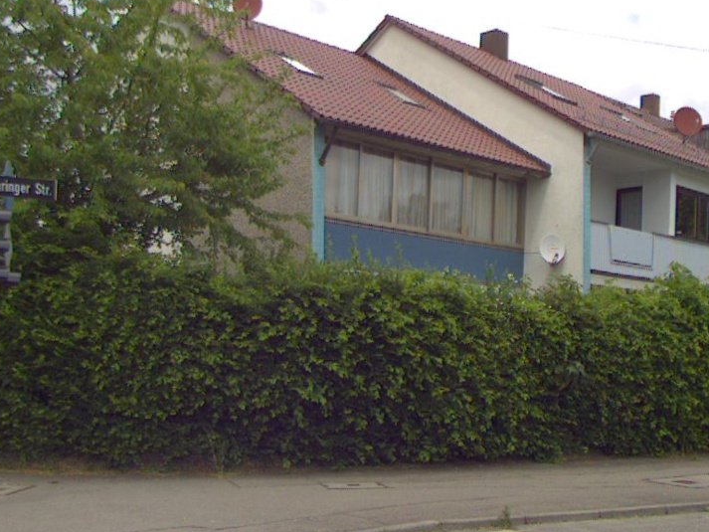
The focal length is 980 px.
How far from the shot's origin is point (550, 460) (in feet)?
46.5

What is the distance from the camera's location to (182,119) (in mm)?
13954

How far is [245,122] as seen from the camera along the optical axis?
621 inches

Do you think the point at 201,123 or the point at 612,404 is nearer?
the point at 201,123

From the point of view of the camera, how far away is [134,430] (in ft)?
42.5

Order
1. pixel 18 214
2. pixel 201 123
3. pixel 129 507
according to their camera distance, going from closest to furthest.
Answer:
pixel 129 507
pixel 18 214
pixel 201 123

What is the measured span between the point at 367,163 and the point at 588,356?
7272 millimetres

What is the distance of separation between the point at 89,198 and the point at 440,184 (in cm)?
1070

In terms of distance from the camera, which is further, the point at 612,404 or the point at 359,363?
the point at 612,404

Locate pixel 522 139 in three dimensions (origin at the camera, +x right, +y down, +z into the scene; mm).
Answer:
(3995, -2883, 23948)

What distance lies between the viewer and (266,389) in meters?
12.9

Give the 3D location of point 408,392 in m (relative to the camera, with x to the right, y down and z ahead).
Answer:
(0.74, 1.70, 13.66)

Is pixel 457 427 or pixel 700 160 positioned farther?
pixel 700 160

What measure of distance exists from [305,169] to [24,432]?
26.5 feet

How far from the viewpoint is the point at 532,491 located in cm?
1131

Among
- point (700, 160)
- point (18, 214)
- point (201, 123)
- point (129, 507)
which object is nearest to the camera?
point (129, 507)

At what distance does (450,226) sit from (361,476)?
1056 cm

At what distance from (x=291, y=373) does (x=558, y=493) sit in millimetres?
3802

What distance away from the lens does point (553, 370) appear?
14.6 m

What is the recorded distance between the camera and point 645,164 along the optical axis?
26177mm

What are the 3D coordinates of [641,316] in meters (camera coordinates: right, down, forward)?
(4.48, 0.78, 15.53)

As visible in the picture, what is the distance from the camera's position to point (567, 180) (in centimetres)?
2296

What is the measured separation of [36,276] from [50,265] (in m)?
0.35
